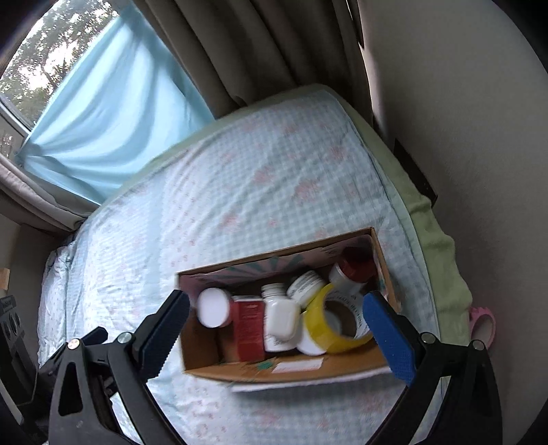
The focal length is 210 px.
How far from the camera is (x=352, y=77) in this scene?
19.72 inches

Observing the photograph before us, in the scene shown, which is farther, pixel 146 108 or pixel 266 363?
pixel 146 108

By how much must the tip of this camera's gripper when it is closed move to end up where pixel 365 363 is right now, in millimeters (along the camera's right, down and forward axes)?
(103, 112, 65)

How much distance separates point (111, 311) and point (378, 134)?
3.807ft

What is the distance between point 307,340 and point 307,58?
770 mm

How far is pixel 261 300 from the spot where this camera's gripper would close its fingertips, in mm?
188

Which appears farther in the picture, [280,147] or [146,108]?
[146,108]

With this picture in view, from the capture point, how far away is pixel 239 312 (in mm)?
290

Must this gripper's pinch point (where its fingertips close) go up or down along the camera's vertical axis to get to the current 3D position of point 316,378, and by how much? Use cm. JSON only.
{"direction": "down", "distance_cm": 12.8}

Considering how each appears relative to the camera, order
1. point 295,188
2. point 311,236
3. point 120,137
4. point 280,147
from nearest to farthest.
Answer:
1. point 311,236
2. point 295,188
3. point 280,147
4. point 120,137

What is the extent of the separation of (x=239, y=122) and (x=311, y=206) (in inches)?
14.60

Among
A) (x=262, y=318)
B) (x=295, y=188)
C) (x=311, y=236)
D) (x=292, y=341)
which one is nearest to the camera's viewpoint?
(x=292, y=341)

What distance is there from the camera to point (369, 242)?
0.837 feet

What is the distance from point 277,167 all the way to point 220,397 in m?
0.497

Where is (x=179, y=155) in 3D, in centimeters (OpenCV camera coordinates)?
(-31.3, -25.8, 60.6)

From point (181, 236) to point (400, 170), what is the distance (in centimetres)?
52.7

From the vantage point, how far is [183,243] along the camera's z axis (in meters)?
0.476

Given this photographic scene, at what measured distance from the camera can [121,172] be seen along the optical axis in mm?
926

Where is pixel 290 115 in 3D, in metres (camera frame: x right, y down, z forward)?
(0.042, -0.316, 0.497)

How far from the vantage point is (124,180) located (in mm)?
983

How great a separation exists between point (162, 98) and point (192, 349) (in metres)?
0.926

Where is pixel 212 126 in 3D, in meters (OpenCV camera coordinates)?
(-0.205, -0.355, 0.611)

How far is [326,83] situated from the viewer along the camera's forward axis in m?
0.575

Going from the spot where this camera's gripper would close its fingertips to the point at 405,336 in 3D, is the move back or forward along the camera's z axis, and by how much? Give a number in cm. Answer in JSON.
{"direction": "back", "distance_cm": 5.9}

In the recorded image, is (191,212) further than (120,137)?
No

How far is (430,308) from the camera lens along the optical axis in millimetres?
243

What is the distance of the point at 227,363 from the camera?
32.1 centimetres
